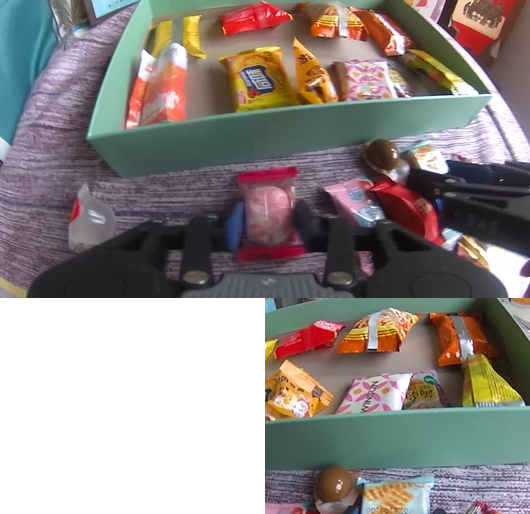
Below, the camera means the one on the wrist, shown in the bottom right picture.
What's the distance to the spot at pixel <378, 422> from the camera position? A rough figure will do. Tell me briefly.
Depth: 16 centimetres.
Depth to the brown chocolate ball at <336, 484>, please. A rough figure will do. Answer in a sentence.
The camera is 17 centimetres from the brown chocolate ball at <336, 484>.
Compared to the blue-and-white cracker packet at <395, 512>, how much farther from the lens is the spot at pixel <309, 432>? A rough figure will do. Answer in a sentence.
The gap is 4 centimetres.
At what distance from the camera does the spot at pixel <325, 439> appear? A rough figure will do. Tell me briefly.
Somewhere near 17 centimetres.
